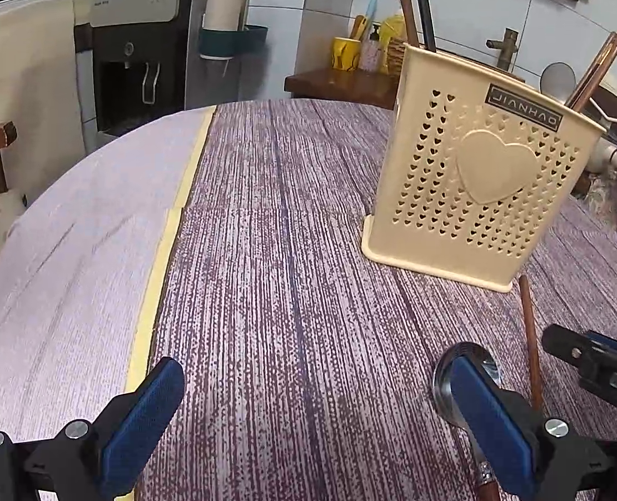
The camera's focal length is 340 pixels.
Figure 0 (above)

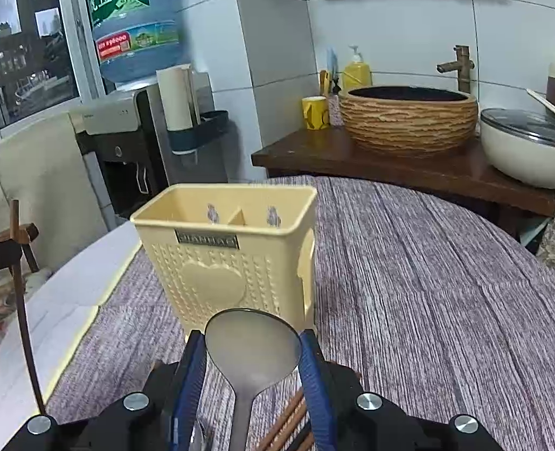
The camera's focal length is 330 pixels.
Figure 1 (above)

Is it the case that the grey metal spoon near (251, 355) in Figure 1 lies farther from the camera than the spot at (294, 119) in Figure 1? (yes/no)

no

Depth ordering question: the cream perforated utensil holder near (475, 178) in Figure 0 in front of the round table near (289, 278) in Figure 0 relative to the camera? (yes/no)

yes

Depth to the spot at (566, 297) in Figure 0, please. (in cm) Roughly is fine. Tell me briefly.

25 cm or so.

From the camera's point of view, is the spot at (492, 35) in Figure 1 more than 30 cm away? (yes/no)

yes

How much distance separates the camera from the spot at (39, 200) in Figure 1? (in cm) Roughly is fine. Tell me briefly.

That's 84 cm.

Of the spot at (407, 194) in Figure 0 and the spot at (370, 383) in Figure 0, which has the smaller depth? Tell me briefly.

Closer: the spot at (370, 383) in Figure 0

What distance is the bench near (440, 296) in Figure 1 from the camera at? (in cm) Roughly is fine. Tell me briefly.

I'd estimate 34 cm.

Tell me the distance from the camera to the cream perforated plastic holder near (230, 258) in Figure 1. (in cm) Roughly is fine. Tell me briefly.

Depth: 24 cm.

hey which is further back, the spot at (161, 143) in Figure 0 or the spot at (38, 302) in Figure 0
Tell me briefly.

The spot at (161, 143) in Figure 0 lies farther out.

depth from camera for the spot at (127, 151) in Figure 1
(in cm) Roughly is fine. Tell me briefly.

Estimated at 87 cm.

